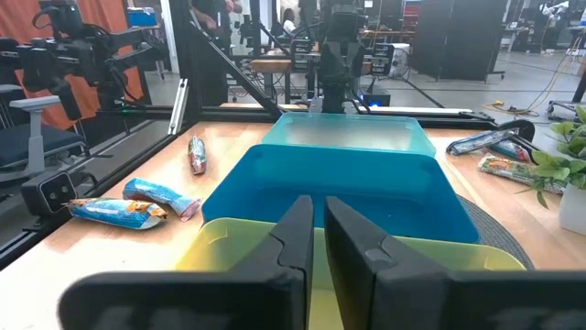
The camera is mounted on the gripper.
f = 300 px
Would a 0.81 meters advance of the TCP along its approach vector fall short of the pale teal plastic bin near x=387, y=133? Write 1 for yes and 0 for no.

0

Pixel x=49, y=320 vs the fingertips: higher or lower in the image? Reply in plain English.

Pixel x=49, y=320 is lower in the image.

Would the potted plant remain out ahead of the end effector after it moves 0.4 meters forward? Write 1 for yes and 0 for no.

0

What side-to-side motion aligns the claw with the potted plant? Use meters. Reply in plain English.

0.283 meters to the right to line up with the potted plant.

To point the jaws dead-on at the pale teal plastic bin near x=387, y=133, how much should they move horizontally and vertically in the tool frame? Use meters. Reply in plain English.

To line the gripper up with the pale teal plastic bin near x=387, y=133 in its own frame, it should move 0.147 meters to the right and 0.071 meters down.

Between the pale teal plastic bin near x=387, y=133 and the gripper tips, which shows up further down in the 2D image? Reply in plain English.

The gripper tips are further down in the 2D image.

